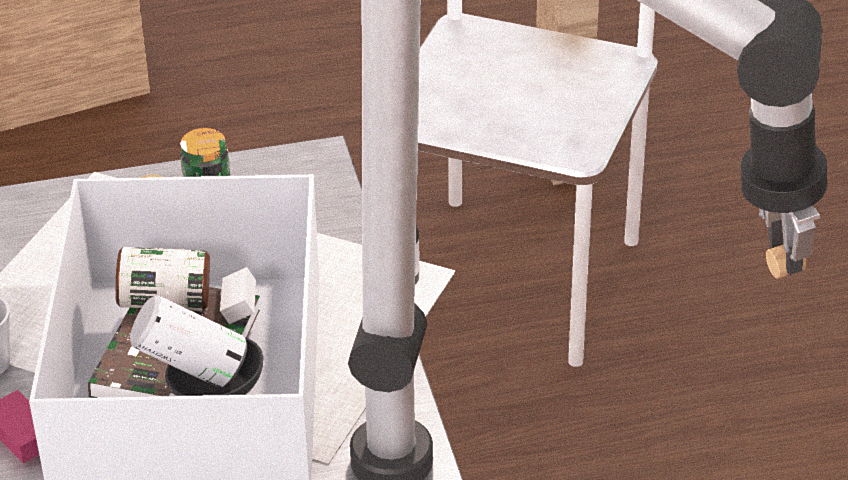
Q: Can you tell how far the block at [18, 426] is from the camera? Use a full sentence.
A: From where the picture was taken, the block at [18, 426] is about 2.34 metres away.
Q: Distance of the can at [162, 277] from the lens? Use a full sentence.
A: The camera depth at the can at [162, 277] is 2.39 metres.
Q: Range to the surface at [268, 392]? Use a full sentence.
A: The photo places the surface at [268, 392] at a depth of 2.41 metres.
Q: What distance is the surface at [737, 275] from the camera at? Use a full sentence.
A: The distance between the lens and the surface at [737, 275] is 3.93 metres.
